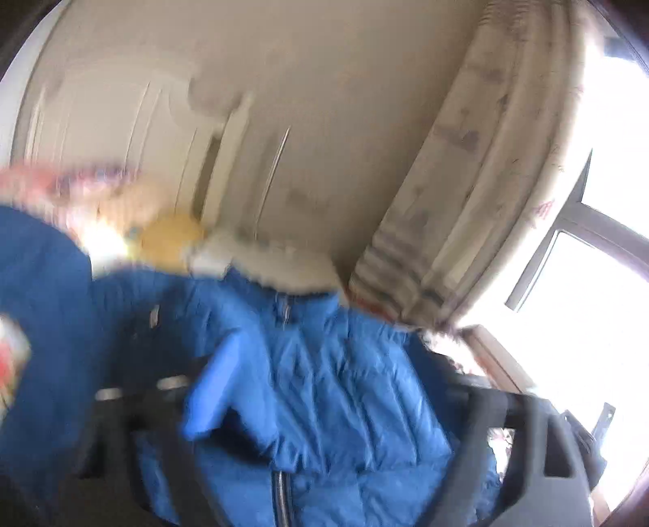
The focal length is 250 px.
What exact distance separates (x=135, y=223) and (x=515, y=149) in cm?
126.9

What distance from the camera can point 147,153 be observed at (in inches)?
30.33

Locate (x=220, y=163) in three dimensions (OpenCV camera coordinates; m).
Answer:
(-0.395, -0.399, 0.840)

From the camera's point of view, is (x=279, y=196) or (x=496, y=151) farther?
(x=279, y=196)

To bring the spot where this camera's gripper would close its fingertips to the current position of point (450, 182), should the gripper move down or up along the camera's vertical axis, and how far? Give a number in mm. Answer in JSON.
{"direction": "up", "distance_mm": 312}

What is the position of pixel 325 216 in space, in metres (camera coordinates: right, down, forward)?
(0.009, -0.215, 1.040)

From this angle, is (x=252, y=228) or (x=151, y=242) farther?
(x=252, y=228)

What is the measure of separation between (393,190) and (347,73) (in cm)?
53.5

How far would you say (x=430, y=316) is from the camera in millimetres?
656

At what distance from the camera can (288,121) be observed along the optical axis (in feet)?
2.720

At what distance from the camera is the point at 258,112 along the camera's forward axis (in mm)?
796

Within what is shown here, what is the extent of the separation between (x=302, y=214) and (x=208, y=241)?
0.408 m

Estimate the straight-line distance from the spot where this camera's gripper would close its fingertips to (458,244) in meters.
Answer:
0.641

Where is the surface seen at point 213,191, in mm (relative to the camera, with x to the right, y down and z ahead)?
(-436, -300, 891)

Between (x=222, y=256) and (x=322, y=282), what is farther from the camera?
(x=322, y=282)

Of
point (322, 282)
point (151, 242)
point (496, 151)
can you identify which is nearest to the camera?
point (496, 151)

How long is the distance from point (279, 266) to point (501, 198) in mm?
843

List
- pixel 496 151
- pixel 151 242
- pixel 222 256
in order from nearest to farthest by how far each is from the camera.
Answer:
pixel 496 151
pixel 151 242
pixel 222 256

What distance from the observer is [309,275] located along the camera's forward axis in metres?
1.078

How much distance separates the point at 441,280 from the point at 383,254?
0.823 ft

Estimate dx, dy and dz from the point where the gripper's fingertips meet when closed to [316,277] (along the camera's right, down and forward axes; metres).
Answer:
(-0.032, 0.008, 0.950)

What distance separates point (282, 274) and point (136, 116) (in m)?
0.958

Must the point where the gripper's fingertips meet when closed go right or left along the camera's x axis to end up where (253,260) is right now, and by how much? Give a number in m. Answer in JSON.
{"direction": "left", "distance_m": 0.284}

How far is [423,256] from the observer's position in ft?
2.560

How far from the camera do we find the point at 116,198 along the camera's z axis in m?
0.718

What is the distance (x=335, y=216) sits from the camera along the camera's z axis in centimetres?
104.2

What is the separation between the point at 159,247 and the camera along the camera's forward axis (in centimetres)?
74.5
